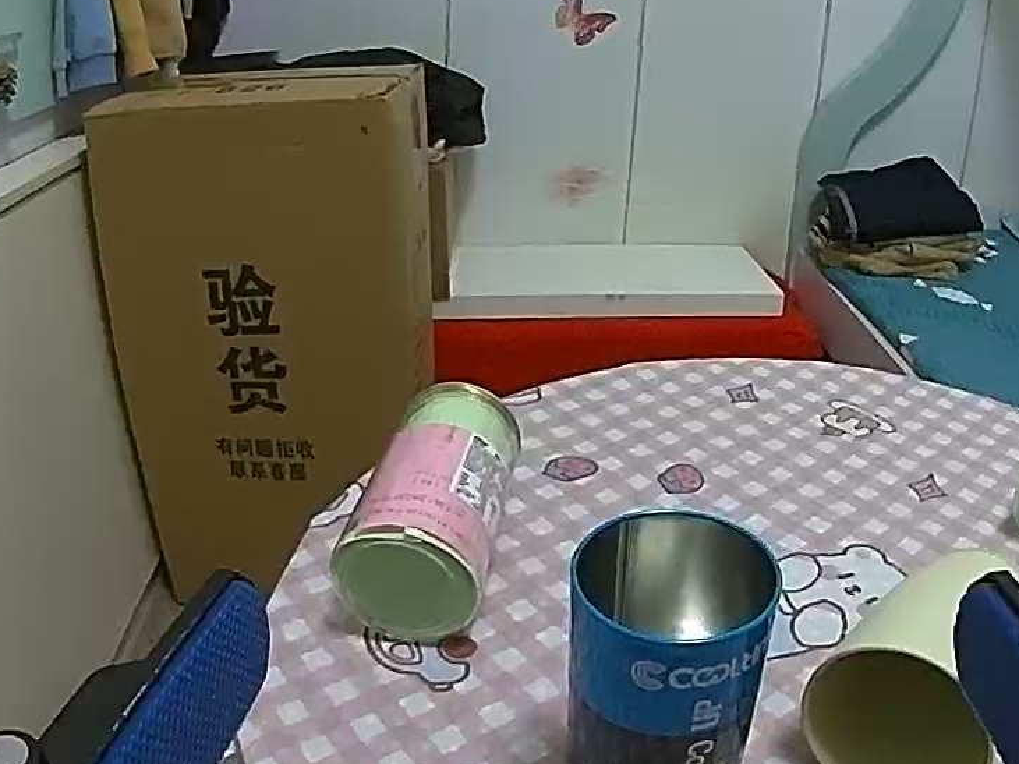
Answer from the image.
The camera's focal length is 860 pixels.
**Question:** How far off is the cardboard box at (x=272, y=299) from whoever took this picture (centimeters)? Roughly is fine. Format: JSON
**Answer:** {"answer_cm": 111}

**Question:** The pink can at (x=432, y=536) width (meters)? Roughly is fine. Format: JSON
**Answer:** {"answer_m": 0.06}

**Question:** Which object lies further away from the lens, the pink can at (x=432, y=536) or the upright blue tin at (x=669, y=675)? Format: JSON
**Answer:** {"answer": "pink can"}

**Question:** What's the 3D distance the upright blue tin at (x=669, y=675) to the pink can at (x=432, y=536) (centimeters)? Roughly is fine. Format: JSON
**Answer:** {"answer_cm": 15}

